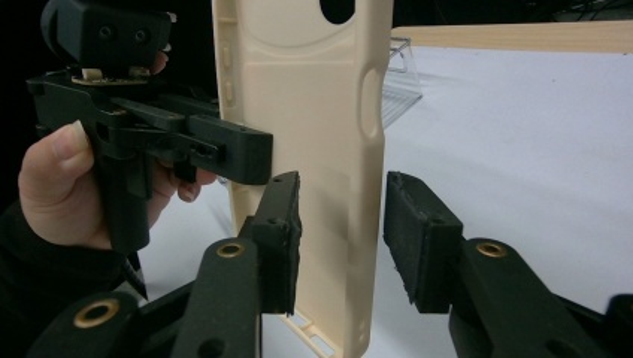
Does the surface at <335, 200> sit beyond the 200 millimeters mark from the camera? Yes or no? no
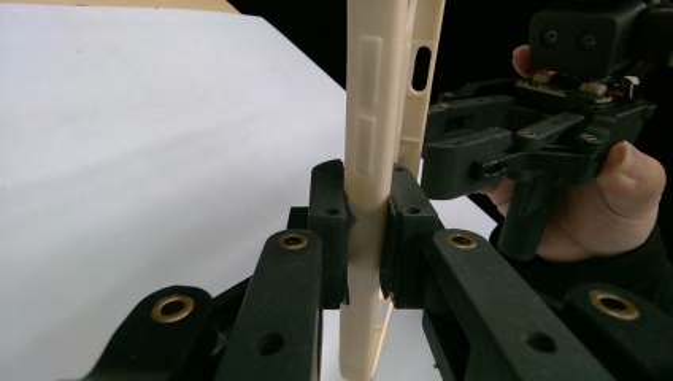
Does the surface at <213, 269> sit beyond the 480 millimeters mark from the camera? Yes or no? no
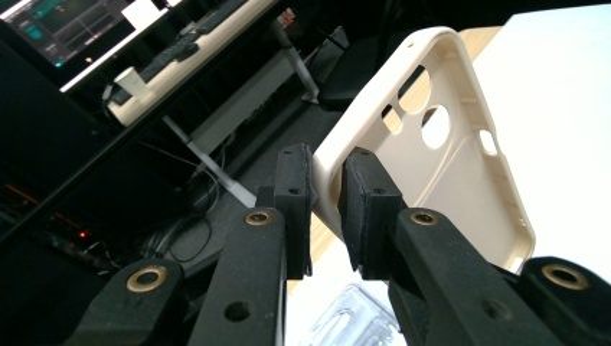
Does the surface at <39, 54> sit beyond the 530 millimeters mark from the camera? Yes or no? yes
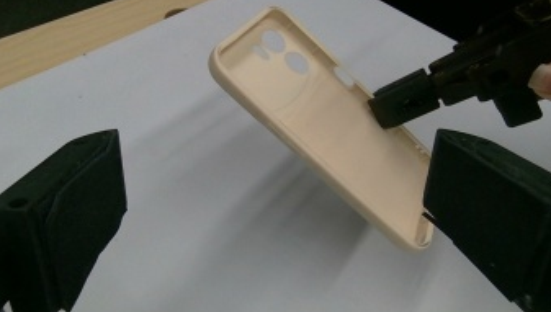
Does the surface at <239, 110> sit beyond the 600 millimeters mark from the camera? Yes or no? no
